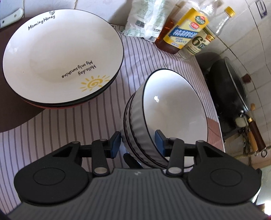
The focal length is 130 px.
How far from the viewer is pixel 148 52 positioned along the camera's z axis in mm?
304

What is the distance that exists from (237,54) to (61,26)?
0.749 m

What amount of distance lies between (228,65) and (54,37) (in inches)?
21.93

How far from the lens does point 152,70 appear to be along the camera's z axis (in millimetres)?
285

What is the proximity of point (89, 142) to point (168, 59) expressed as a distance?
29.2 centimetres

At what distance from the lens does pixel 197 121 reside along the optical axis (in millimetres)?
169

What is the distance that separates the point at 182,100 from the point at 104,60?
0.136 meters

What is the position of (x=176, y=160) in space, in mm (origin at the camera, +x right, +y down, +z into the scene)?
(24, 32, 70)

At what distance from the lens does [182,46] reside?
33.0 cm

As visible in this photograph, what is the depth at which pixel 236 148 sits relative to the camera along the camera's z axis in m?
0.833

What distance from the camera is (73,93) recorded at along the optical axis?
14.2 centimetres

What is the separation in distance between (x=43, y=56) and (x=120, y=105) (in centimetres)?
16.3

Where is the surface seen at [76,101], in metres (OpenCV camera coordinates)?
(-0.070, -0.006, 0.137)

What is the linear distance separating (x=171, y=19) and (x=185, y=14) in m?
0.056

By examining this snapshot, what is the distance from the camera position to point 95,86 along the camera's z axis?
159 millimetres

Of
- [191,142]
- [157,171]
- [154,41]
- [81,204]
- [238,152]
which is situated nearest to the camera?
[81,204]

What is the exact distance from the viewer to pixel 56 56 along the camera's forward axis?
0.171m

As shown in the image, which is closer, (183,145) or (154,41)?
(183,145)

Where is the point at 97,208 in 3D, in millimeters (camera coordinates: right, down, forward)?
(-16, 41, 37)

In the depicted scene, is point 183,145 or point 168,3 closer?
point 183,145

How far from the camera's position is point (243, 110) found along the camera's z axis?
343 millimetres

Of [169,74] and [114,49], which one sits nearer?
[169,74]

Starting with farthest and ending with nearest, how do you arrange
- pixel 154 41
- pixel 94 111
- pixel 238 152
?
pixel 238 152 → pixel 154 41 → pixel 94 111
